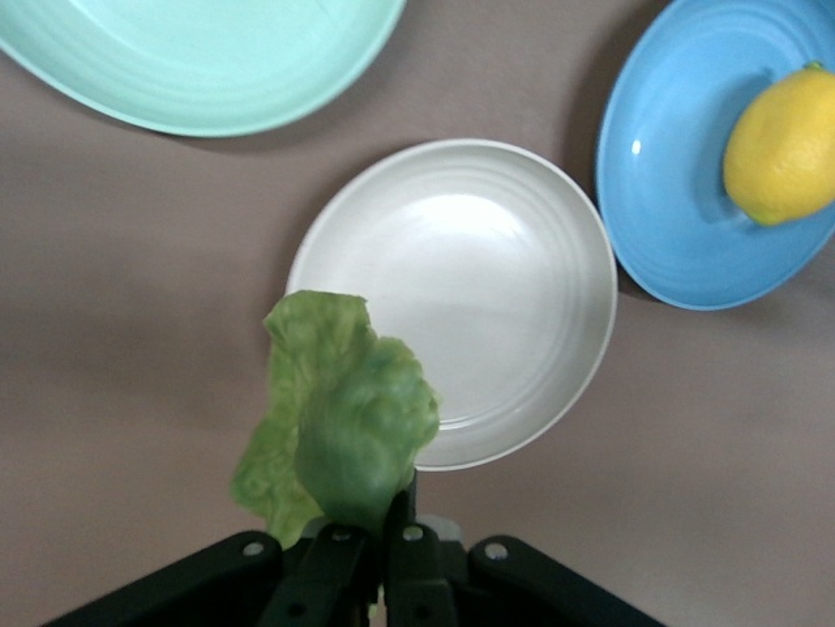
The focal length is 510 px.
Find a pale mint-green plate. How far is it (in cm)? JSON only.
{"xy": [198, 68], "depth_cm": 23.1}
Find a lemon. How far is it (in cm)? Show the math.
Location: (778, 166)
Endpoints: (778, 82), (778, 224)
Size in the image = 224 - 82 = 142 px
Actual size ~ 7.8 cm
Depth = focal length * actual size / size in the image = 510 * 7.8 / 142 = 28.0 cm
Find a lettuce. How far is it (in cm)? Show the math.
Location: (346, 425)
Endpoints: (322, 514), (365, 307)
Size in the image = sqrt((365 - 322)**2 + (514 - 307)**2) = 211 px
Actual size ~ 5.6 cm
Depth = focal length * actual size / size in the image = 510 * 5.6 / 211 = 13.5 cm
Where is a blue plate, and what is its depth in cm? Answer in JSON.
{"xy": [706, 58], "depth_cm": 29.2}
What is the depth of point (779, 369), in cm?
39.4
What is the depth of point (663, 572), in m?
0.437
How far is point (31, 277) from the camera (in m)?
0.249
